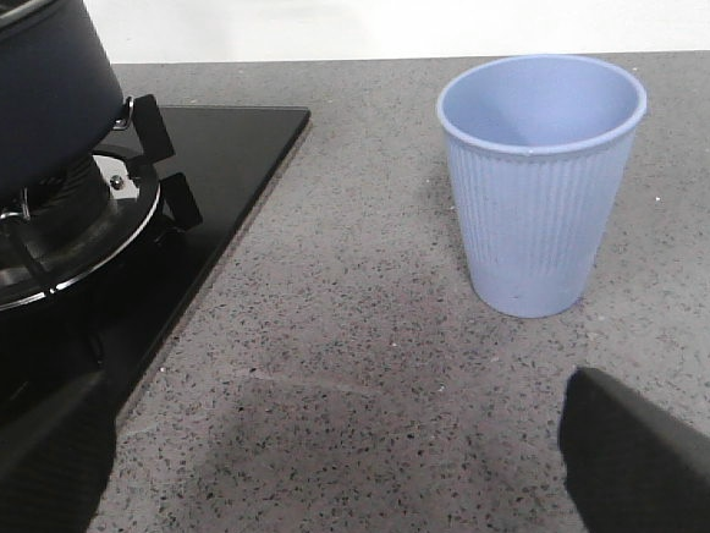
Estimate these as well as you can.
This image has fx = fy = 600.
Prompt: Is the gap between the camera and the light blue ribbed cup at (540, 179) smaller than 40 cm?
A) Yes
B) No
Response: A) Yes

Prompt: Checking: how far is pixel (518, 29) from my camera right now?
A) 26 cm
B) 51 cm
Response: B) 51 cm

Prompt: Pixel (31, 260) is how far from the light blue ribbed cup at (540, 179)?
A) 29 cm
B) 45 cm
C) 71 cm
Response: A) 29 cm

